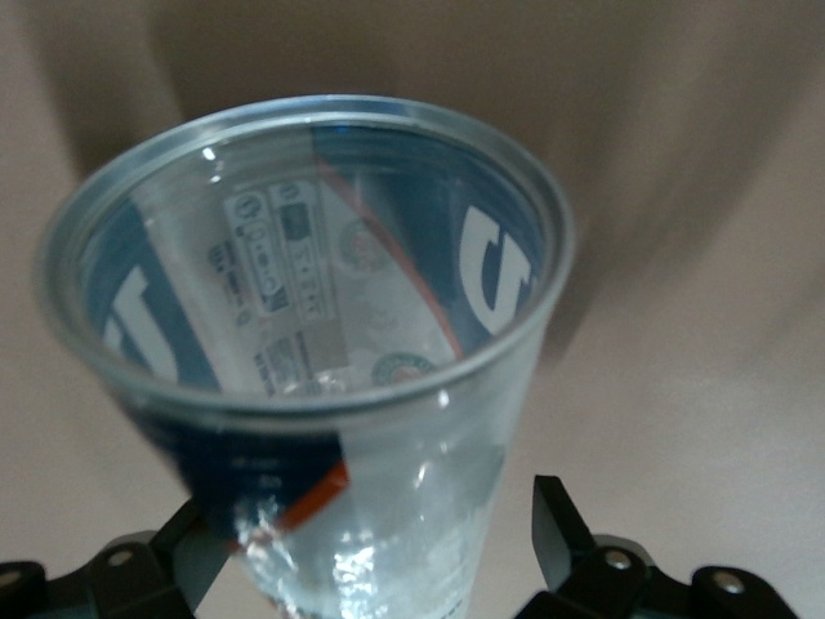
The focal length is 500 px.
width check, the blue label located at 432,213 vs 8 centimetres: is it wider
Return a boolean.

false

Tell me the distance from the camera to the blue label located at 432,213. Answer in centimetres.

13.2

